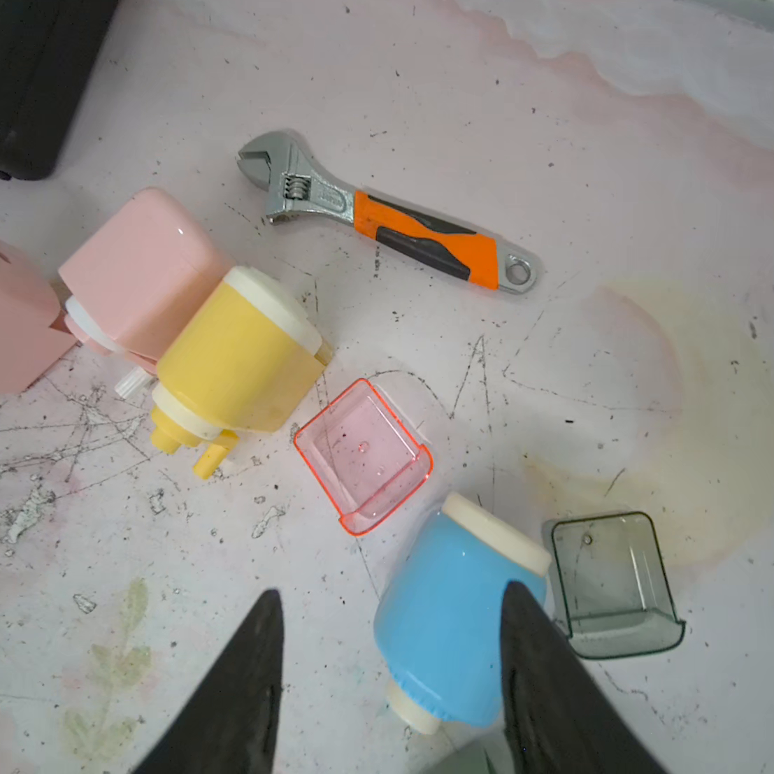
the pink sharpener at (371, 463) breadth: 67 mm
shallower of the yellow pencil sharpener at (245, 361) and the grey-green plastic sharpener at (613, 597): The yellow pencil sharpener
